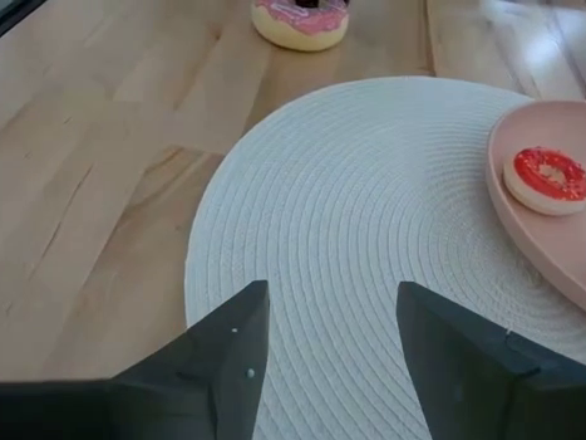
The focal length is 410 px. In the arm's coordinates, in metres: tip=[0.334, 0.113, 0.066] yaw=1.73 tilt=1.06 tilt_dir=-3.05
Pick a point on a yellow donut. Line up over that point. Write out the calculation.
Yellow donut: at (301, 29)
Spot straight below the gripper: (305, 393)
Error right in the picture ≈ -0.007 m
Error up in the picture ≈ 0.273 m
Picture right, in the arm's axes = (cos(yaw), sin(yaw)) = (cos(1.73), sin(1.73)) = (-0.159, 0.987)
Picture up, in the arm's axes = (-sin(yaw), cos(yaw)) = (-0.987, -0.159)
Move = error right * picture right + error up * picture up = -0.007 * (-0.159, 0.987) + 0.273 * (-0.987, -0.159) = (-0.268, -0.050) m
Goal = tip + move = (0.334, 0.113) + (-0.268, -0.050) = (0.066, 0.063) m
Length of the move = sqrt((-0.268)^2 + (-0.050)^2) = 0.273 m
Lined up to begin with (within 0.02 m)? 0.273 >= 0.02, so no
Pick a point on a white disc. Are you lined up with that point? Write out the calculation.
White disc: at (346, 209)
Spot straight below the gripper: (305, 393)
Error right in the picture ≈ 0.022 m
Error up in the picture ≈ 0.102 m
Picture right, in the arm's axes = (cos(yaw), sin(yaw)) = (cos(1.73), sin(1.73)) = (-0.159, 0.987)
Picture up, in the arm's axes = (-sin(yaw), cos(yaw)) = (-0.987, -0.159)
Move = error right * picture right + error up * picture up = 0.022 * (-0.159, 0.987) + 0.102 * (-0.987, -0.159) = (-0.104, 0.005) m
Goal = tip + move = (0.334, 0.113) + (-0.104, 0.005) = (0.230, 0.118) m
Length of the move = sqrt((-0.104)^2 + 0.005^2) = 0.104 m
Lined up (within 0.02 m)? 0.104 >= 0.02, so no
